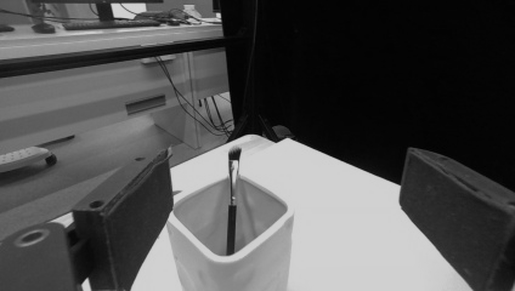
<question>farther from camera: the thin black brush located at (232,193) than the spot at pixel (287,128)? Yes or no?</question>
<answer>No</answer>
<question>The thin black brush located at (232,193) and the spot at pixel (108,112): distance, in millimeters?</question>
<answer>1270 mm</answer>
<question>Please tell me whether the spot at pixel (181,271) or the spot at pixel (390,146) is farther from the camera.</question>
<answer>The spot at pixel (390,146)</answer>
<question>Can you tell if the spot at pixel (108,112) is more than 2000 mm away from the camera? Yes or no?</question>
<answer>No</answer>
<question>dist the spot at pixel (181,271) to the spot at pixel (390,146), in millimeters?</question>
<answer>1059 mm</answer>
